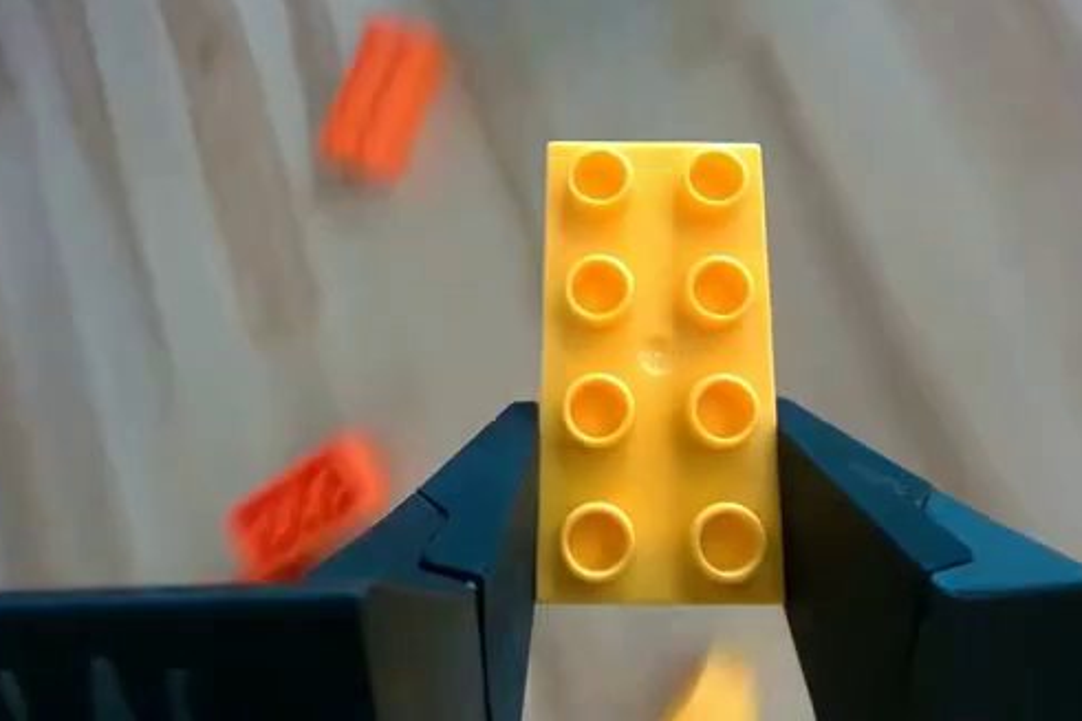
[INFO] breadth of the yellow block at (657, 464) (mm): 29
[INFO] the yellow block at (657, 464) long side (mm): 59
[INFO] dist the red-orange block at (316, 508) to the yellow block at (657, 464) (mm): 239
